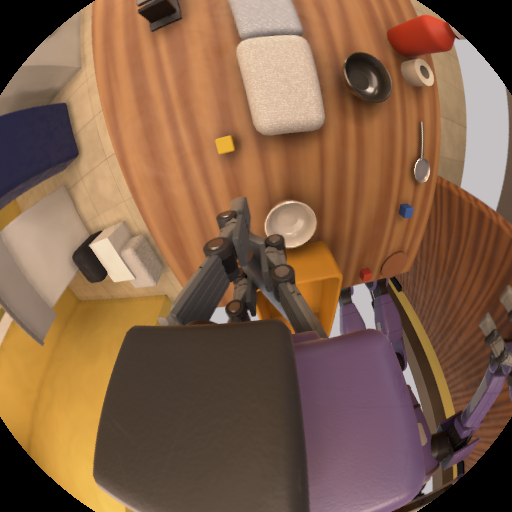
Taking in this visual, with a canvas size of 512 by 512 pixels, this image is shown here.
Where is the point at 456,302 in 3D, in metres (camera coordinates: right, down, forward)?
(0.813, 0.188, 0.394)

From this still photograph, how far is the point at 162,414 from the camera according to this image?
0.048 feet

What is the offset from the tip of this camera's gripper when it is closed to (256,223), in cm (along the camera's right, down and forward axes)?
(0.2, -4.2, 13.5)

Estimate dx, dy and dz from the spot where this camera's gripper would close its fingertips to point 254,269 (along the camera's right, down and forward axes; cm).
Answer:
(0.0, 2.0, -2.1)

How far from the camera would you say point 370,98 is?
0.144 meters

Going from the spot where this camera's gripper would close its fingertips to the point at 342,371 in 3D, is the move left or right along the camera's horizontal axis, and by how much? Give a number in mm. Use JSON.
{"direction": "right", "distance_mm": 21}

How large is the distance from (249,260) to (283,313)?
70 mm

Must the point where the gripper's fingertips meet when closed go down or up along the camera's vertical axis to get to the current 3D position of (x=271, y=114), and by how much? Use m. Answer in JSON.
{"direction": "up", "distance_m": 0.146}

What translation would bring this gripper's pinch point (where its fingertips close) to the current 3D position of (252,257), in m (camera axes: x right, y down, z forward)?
(-0.001, 0.011, -0.024)

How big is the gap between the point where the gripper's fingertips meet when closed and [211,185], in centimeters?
14.7

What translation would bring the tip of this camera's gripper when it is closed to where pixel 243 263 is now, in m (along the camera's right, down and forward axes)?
(-0.006, 0.015, -0.050)

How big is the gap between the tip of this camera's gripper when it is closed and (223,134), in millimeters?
164

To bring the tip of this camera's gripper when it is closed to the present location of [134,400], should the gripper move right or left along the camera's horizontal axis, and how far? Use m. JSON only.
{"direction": "left", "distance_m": 0.016}

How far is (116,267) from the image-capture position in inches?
39.83

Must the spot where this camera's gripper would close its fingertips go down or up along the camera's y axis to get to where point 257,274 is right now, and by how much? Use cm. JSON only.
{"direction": "down", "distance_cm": 2.4}

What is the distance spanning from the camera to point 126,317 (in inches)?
53.11

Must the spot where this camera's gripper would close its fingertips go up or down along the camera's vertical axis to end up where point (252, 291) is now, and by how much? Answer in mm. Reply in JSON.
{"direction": "down", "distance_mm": 37}

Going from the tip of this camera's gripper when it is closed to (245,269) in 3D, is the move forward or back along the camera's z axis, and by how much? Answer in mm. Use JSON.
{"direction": "back", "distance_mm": 21}
